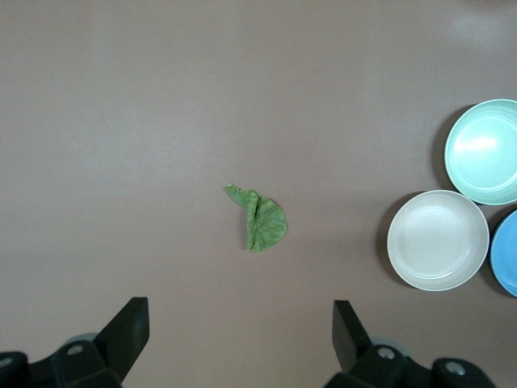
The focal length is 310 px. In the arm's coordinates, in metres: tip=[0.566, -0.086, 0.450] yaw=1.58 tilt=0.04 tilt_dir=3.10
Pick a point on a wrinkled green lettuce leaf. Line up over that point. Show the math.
Wrinkled green lettuce leaf: at (266, 222)
Going straight down, the gripper lands at: (255, 218)
Error right in the picture ~ 0.021 m
Error up in the picture ~ -0.009 m
Picture right, in the arm's axes = (cos(yaw), sin(yaw)) = (cos(1.58), sin(1.58)) = (-0.009, 1.000)
Picture up, in the arm's axes = (-sin(yaw), cos(yaw)) = (-1.000, -0.009)
Move = error right * picture right + error up * picture up = 0.021 * (-0.009, 1.000) + (-0.009) * (-1.000, -0.009) = (0.009, 0.021) m
Target = tip + move = (0.566, -0.086) + (0.009, 0.021) = (0.575, -0.065) m
Length of the move = sqrt(0.009**2 + 0.021**2) = 0.023 m
Lined up already (within 0.02 m)? 0.023 >= 0.02, so no
